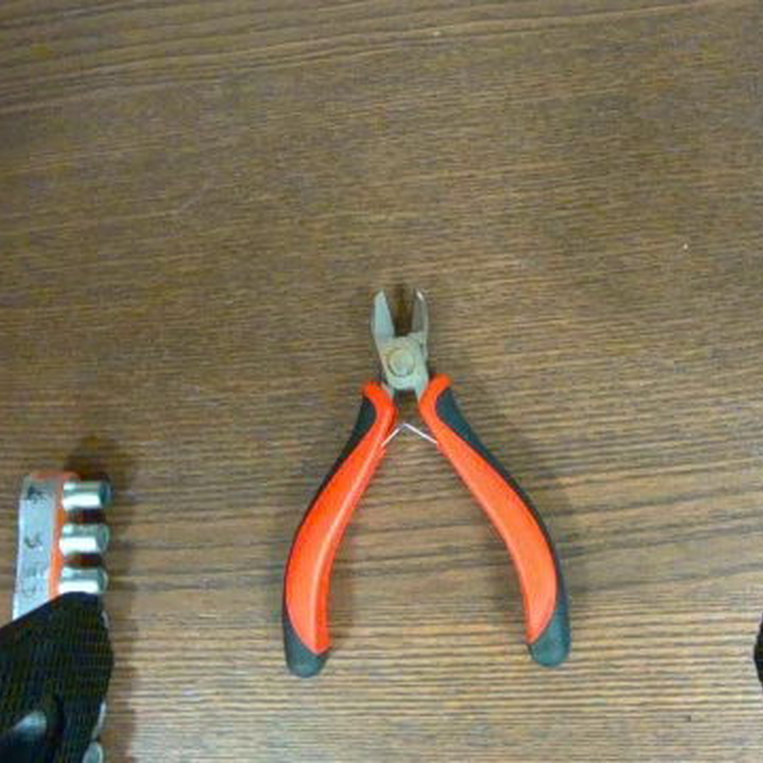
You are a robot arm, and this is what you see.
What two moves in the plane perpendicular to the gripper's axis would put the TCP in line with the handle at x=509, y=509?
right by 1.9 cm, down by 3.7 cm
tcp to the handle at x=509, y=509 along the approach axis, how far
7.7 cm
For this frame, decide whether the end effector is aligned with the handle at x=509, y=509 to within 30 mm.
no
